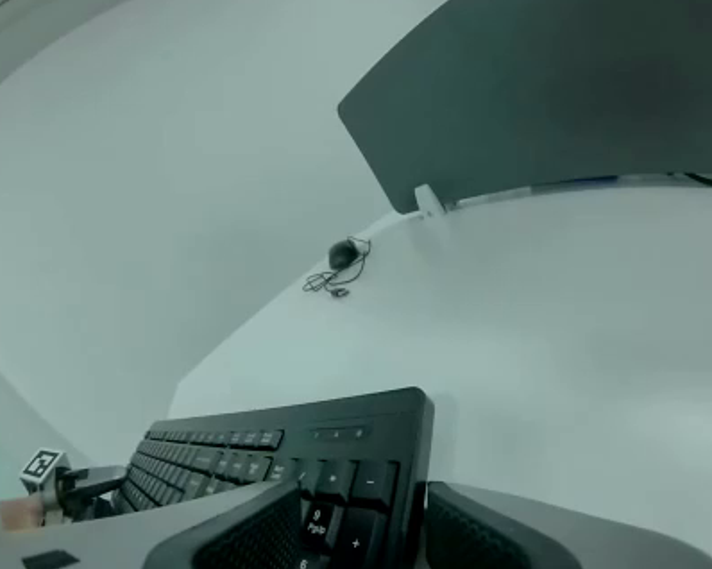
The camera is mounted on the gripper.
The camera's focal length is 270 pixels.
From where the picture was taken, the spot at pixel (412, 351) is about 188 millimeters away.
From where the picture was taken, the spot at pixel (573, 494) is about 61 millimeters away.
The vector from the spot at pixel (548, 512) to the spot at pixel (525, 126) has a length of 360 millimeters.
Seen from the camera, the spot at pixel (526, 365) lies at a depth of 123 millimeters.
